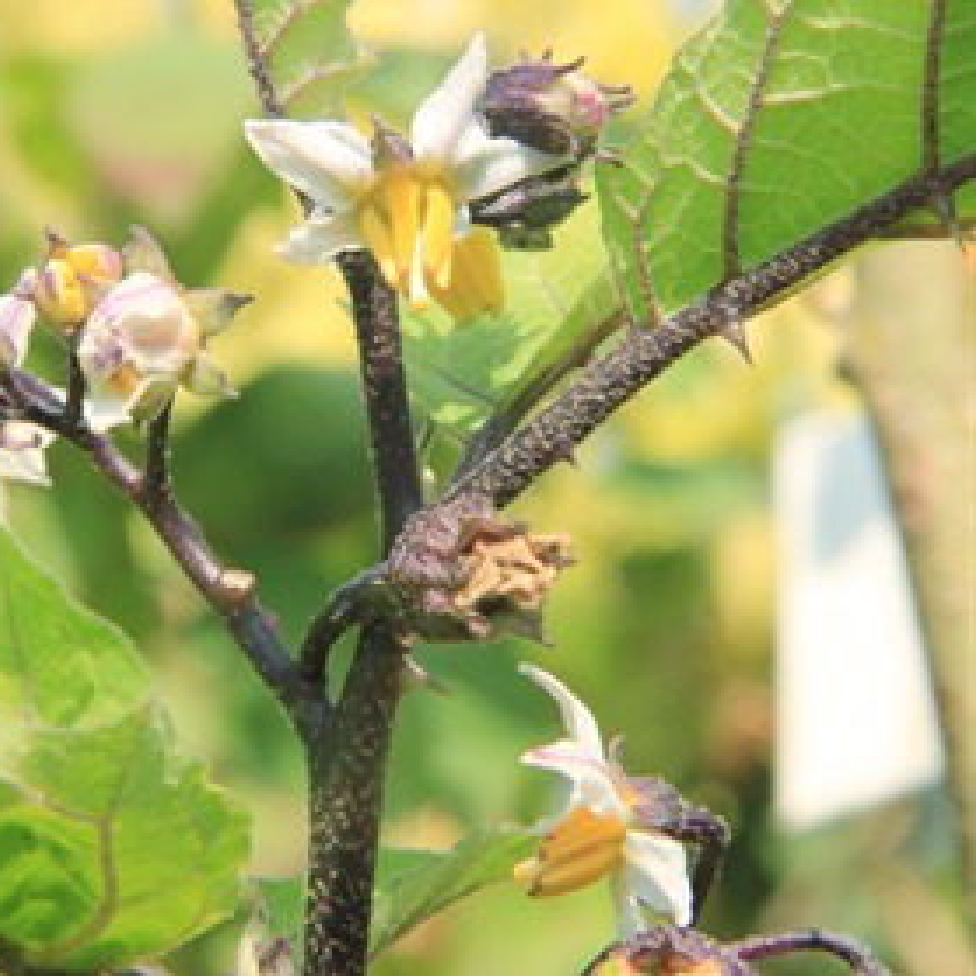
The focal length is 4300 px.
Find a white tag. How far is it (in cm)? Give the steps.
Pixel: (844, 631)
Endpoints: (827, 414), (858, 809)
Size in pixels = √((858 - 827)² + (809 - 414)²) = 396 px
Physical size ≈ 5.5 cm
Depth = focal length × physical size / size in pixels = 4300 × 5.5 / 396 = 59.7 cm
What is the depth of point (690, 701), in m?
0.811
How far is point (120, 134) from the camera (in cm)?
68.9
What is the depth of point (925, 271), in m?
0.513
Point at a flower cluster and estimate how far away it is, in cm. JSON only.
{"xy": [673, 967], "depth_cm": 29.6}
